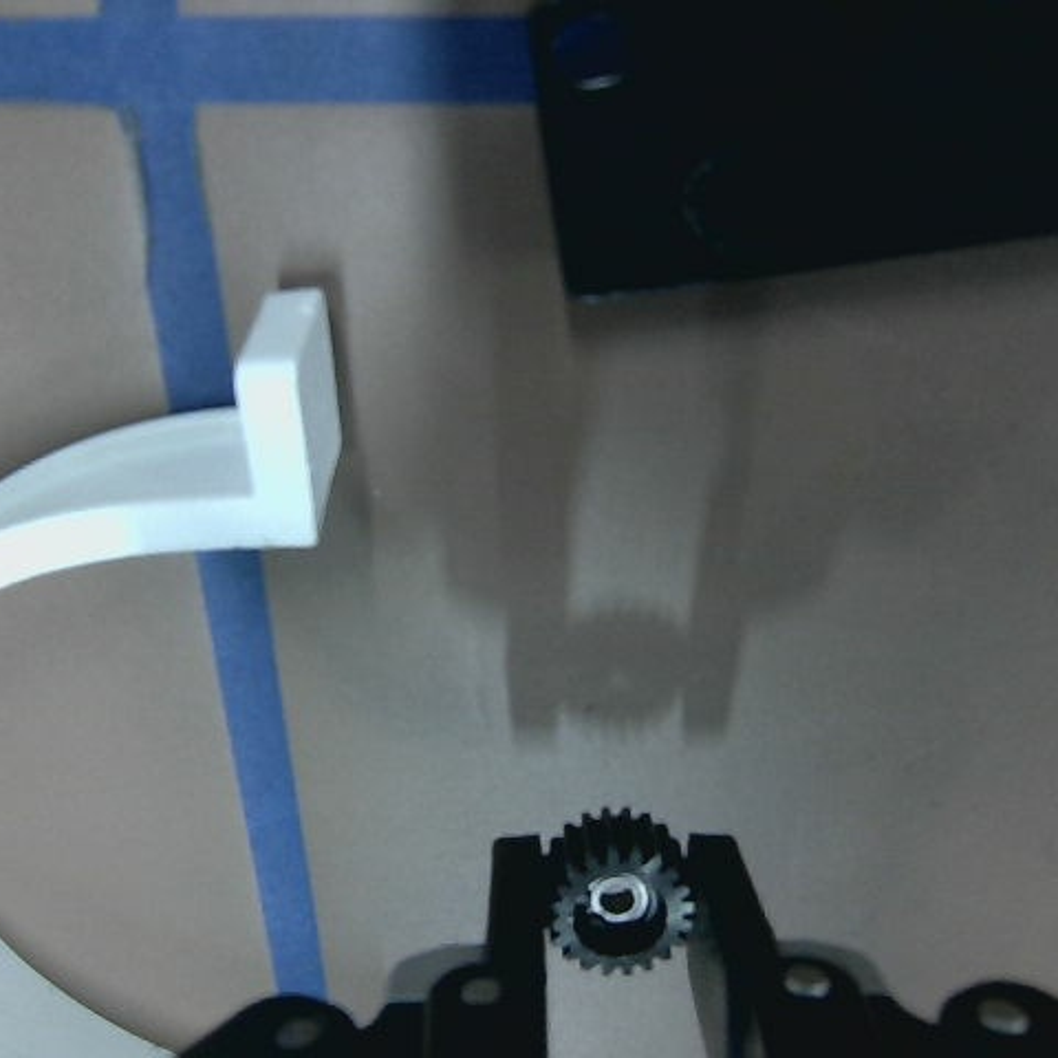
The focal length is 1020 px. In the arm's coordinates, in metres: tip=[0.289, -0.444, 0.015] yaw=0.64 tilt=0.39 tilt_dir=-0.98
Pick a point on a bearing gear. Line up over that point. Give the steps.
Bearing gear: pixel (613, 909)
Where the gripper would land: (613, 898)
Error right in the picture ≈ 0.000 m
Error up in the picture ≈ 0.003 m
Picture right, in the arm's axes = (cos(yaw), sin(yaw)) = (cos(0.64), sin(0.64)) = (0.802, 0.597)
Picture up, in the arm's axes = (-sin(yaw), cos(yaw)) = (-0.597, 0.802)
Move = error right × picture right + error up × picture up = 0.000 × (0.802, 0.597) + 0.003 × (-0.597, 0.802) = (-0.002, 0.002) m
Target = tip + move = (0.289, -0.444) + (-0.002, 0.002) = (0.287, -0.442) m
Distance to move = √((-0.002)² + 0.002²) = 0.003 m
Lined up before moving (within 0.02 m)? 0.003 < 0.02, so yes
